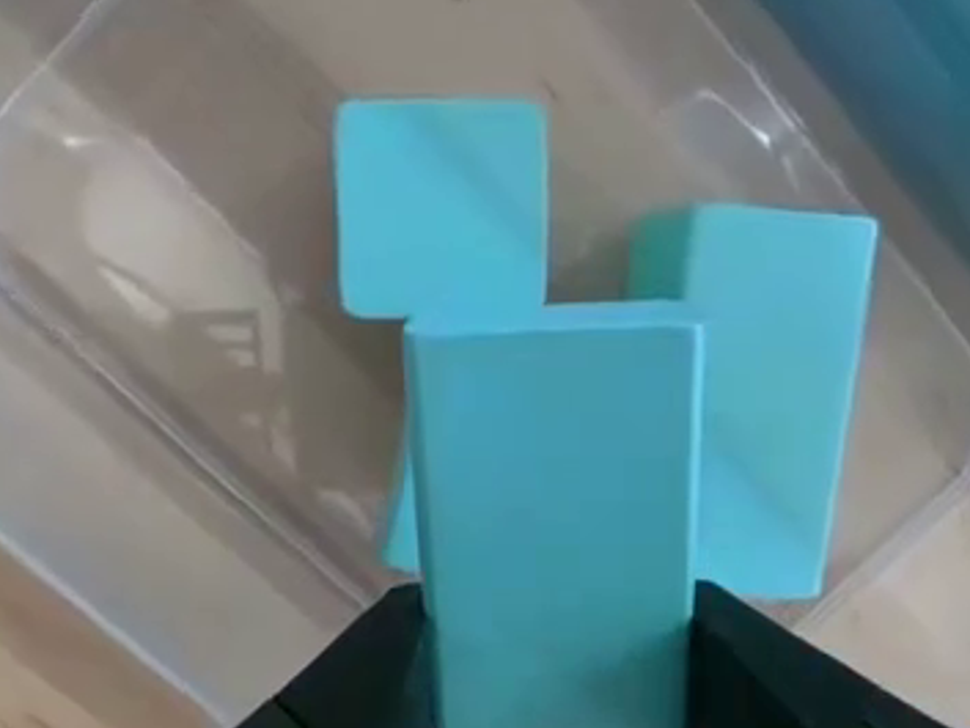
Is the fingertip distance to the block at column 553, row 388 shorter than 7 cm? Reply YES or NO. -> YES
